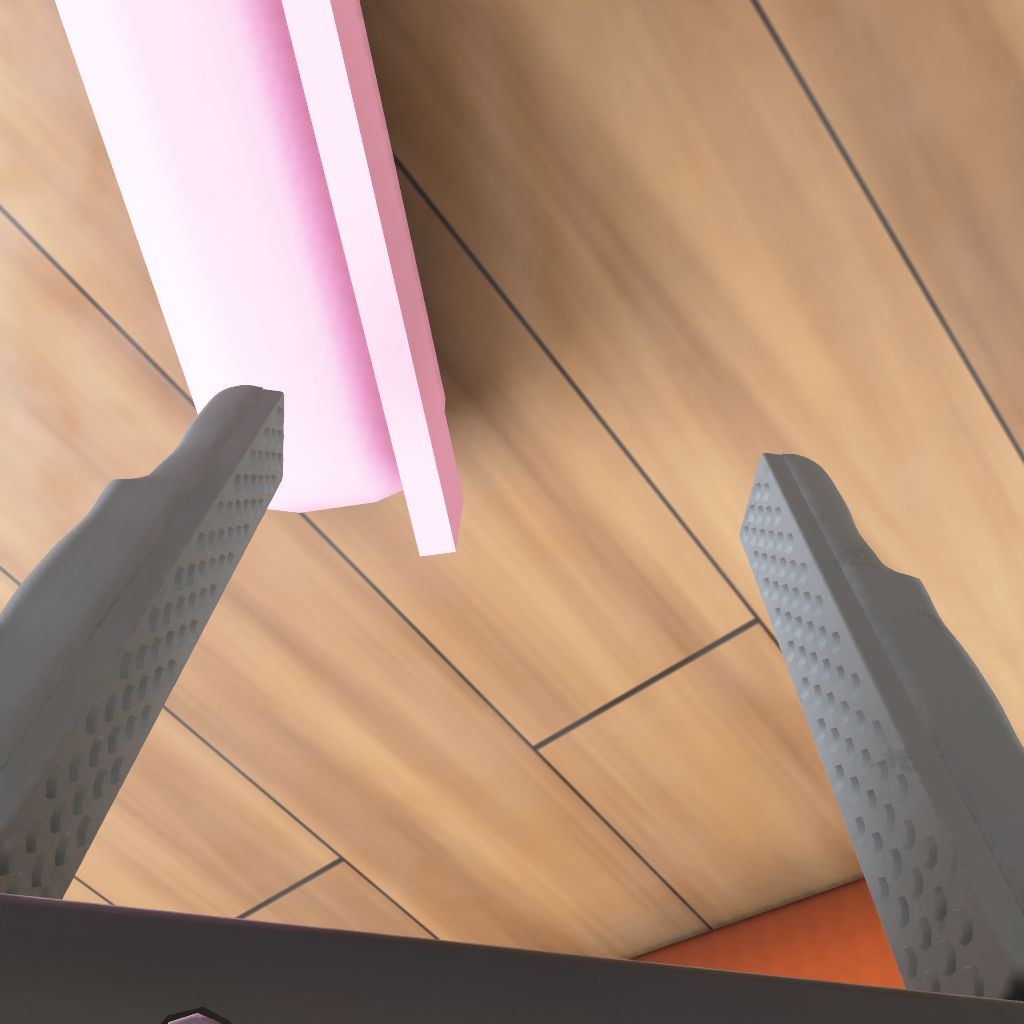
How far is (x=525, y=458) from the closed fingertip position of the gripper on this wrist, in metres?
0.117

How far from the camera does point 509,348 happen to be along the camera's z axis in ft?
0.884

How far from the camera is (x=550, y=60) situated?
0.771 feet

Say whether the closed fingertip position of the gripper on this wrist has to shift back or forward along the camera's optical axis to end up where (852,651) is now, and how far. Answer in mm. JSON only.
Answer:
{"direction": "back", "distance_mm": 51}

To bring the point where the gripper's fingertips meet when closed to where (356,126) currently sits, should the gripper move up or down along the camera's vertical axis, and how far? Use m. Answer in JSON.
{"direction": "up", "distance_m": 0.060}

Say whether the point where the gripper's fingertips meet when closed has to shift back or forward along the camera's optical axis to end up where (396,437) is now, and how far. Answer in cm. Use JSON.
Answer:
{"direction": "forward", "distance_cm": 3.3}

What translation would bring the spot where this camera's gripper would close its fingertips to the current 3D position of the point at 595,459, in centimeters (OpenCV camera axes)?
(2.3, -0.7, 11.7)

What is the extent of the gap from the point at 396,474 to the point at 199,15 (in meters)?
0.105

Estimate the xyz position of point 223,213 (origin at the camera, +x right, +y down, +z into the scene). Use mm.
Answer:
(-61, -63, 205)

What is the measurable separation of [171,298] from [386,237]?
0.207 ft

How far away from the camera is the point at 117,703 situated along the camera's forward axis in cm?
9.8

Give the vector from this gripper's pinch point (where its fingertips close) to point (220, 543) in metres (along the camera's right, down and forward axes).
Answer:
(-0.040, 0.012, -0.037)

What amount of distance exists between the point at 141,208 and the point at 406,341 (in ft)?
0.227

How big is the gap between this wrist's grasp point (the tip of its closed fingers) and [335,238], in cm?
7.6

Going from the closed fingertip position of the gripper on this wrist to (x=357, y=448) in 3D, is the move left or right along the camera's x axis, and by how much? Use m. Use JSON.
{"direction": "left", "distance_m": 0.038}

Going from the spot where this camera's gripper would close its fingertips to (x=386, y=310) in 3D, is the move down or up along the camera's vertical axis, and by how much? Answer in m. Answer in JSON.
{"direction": "up", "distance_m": 0.031}

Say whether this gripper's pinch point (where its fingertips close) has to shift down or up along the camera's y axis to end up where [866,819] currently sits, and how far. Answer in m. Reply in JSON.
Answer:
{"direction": "down", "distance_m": 0.042}

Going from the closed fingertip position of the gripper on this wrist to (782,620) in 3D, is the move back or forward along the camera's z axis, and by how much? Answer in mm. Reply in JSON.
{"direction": "back", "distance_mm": 26}

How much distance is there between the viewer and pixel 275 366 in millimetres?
221

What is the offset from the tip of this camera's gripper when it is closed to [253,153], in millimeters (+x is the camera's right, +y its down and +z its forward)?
(-54, -65, 31)
